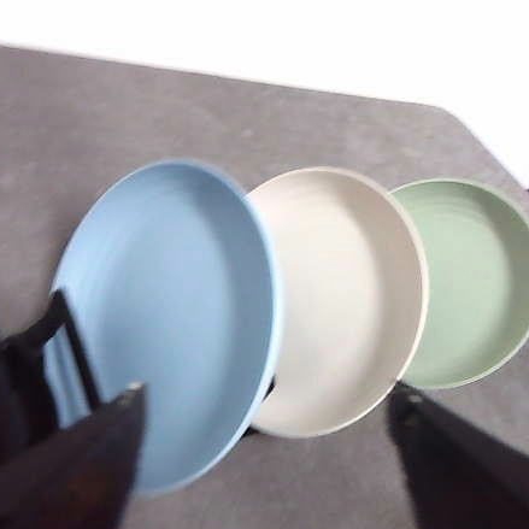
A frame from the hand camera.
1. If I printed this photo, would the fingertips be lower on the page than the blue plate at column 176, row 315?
Yes.
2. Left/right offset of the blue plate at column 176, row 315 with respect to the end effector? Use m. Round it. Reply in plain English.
Lining my fingers up with the blue plate at column 176, row 315 takes a sideways move of 0.06 metres to the left.
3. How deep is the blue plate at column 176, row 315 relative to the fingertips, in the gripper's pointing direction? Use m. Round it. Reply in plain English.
Moving straight along its axis, the tool tip reaches the level of the blue plate at column 176, row 315 after 0.21 metres.
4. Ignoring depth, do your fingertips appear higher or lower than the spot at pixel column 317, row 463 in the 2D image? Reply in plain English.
The fingertips are higher in the 2D image.
